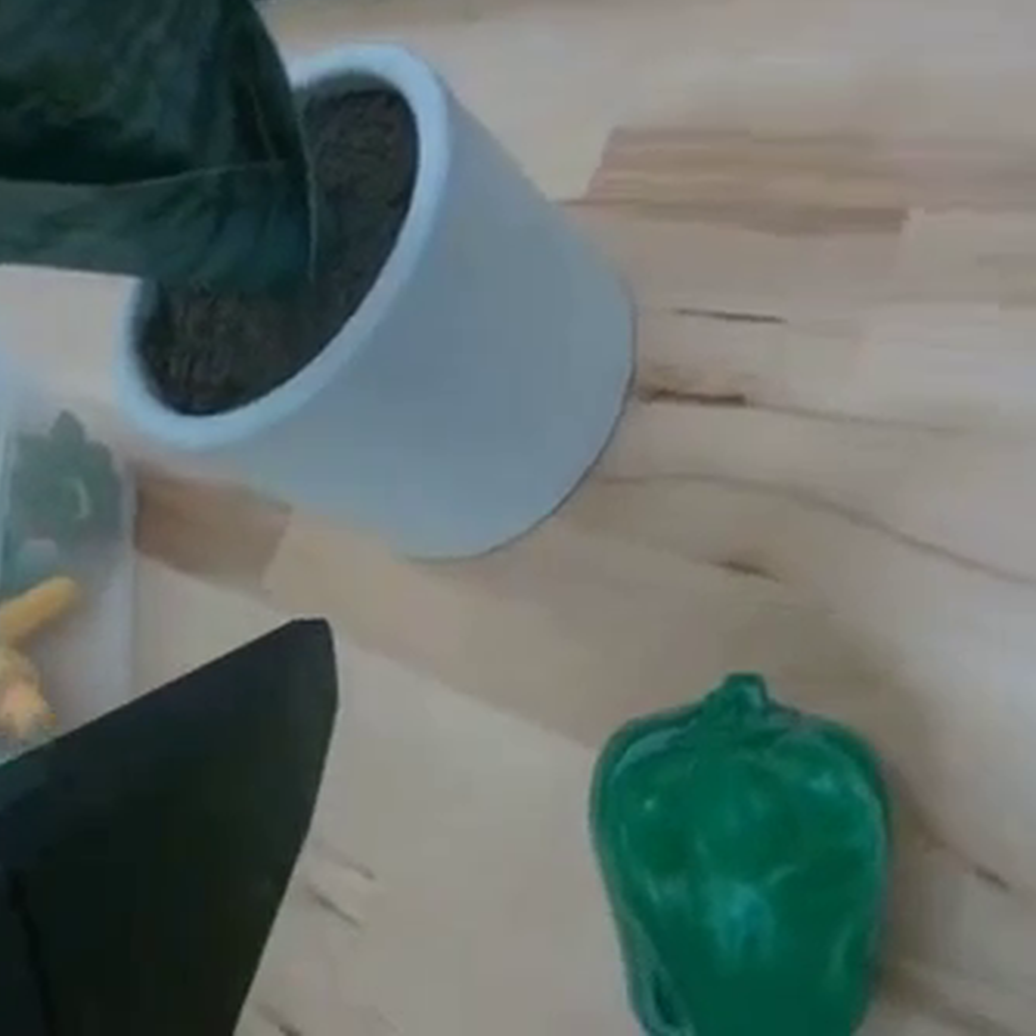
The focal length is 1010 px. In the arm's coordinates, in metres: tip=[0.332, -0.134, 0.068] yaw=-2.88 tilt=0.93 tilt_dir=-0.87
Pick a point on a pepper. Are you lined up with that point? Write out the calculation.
Pepper: at (742, 845)
Where the gripper would land if lowered straight down: (864, 751)
Gap right in the image ≈ -0.015 m
Gap up in the image ≈ -0.015 m
Image right, in the arm's axes = (cos(yaw), sin(yaw)) = (cos(-2.88), sin(-2.88)) = (-0.966, -0.259)
Image up, in the arm's axes = (-sin(yaw), cos(yaw)) = (0.259, -0.966)
Move = gap right · image right + gap up · image up = -0.015 · (-0.966, -0.259) + (-0.015) · (0.259, -0.966) = (0.011, 0.018) m
Goal = tip + move = (0.332, -0.134) + (0.011, 0.018) = (0.343, -0.116) m
Distance to move = √(0.011² + 0.018²) = 0.021 m
Lined up (within 0.02 m)? 0.021 ≥ 0.02, so no
